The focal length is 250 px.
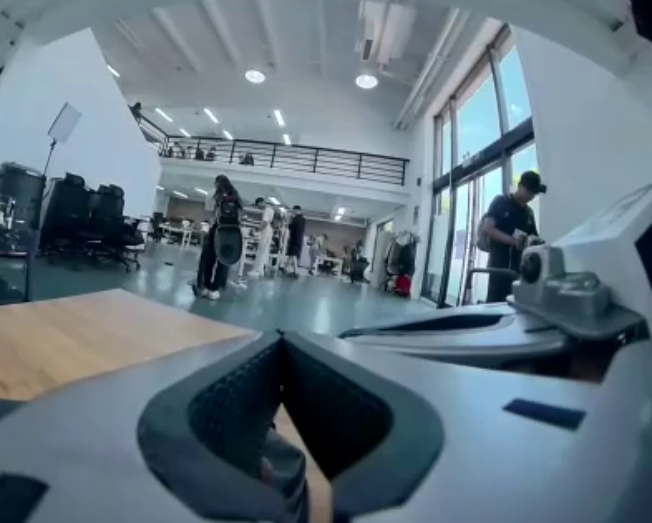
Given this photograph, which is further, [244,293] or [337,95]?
[337,95]

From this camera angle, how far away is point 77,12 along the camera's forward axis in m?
0.76

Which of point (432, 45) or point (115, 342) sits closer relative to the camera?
point (115, 342)

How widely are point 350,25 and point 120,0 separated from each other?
4698mm

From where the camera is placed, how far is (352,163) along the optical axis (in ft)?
21.20

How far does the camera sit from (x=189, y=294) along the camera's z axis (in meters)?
2.86

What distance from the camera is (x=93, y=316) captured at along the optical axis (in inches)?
25.49

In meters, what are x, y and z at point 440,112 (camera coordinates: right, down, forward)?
(2.966, -3.497, 5.323)

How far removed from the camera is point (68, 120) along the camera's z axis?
1.48 meters

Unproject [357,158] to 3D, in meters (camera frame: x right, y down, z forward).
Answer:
(0.927, -2.761, 6.470)

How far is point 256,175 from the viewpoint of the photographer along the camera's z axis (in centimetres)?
614.2

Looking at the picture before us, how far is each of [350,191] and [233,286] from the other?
402.9 centimetres

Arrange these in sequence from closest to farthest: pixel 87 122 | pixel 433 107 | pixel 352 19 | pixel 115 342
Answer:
pixel 115 342 < pixel 87 122 < pixel 352 19 < pixel 433 107

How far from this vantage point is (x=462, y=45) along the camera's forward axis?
3252 mm

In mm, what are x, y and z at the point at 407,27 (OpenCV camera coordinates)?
(1809, -4341, 3512)

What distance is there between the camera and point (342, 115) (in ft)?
20.28

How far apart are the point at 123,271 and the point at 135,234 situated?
0.69 meters

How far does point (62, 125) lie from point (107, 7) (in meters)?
1.36

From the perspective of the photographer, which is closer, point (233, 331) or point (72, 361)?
point (72, 361)

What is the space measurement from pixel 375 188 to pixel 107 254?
20.294 feet

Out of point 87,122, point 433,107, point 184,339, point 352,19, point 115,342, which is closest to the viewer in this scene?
point 115,342

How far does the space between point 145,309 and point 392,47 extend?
6118mm

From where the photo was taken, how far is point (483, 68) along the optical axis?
342.7cm
